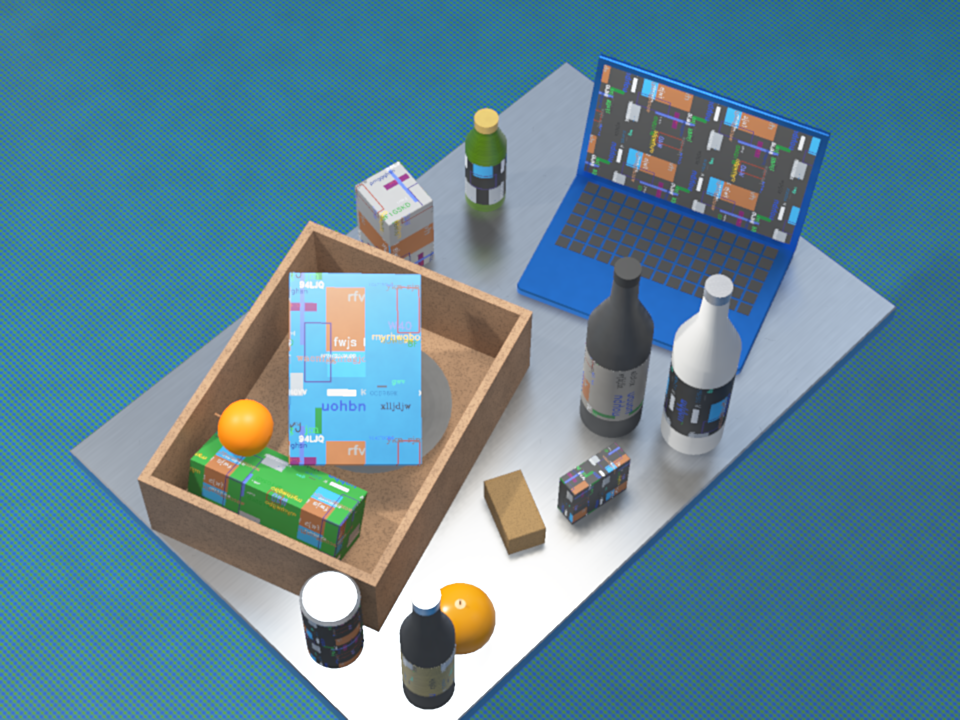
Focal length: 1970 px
[INFO] camera depth of the bottle @ (x=485, y=163): 247 cm
[INFO] depth at the can @ (x=332, y=619): 211 cm
[INFO] the point at (x=462, y=389) camera depth: 241 cm
[INFO] the point at (x=582, y=509) depth estimate: 230 cm
[INFO] the book @ (x=354, y=369) depth: 227 cm
